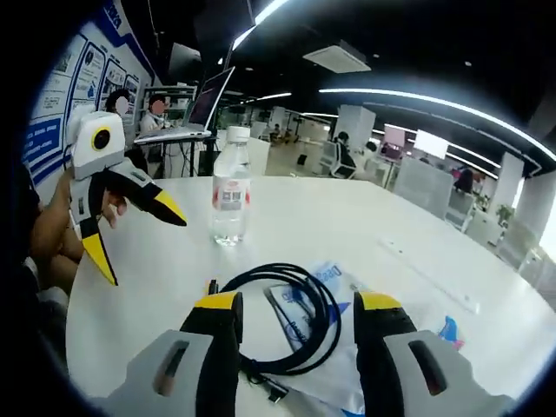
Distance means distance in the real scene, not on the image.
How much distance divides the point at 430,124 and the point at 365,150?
2632 mm

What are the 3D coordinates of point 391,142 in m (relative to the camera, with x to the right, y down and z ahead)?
(1.819, -1.330, 3.052)

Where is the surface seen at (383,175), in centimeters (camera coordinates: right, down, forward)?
(168.0, -68.1, 326.3)

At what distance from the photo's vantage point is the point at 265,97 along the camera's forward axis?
4.43m

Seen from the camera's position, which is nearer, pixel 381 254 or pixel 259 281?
pixel 259 281

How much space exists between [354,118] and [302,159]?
1.81 metres

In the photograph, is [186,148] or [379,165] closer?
[186,148]

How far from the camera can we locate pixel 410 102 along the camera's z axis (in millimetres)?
3370

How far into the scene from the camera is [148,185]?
0.527 ft

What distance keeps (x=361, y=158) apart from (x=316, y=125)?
247.7 centimetres

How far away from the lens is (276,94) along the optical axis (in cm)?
441.5

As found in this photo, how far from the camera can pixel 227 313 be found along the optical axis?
73 mm

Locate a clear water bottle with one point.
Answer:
(231, 187)

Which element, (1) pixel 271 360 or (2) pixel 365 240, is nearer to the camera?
(1) pixel 271 360

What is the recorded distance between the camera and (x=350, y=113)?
4296mm

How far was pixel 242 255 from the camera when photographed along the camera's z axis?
10.45 inches

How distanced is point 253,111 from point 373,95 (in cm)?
333.3

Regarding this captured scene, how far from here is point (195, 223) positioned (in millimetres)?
310
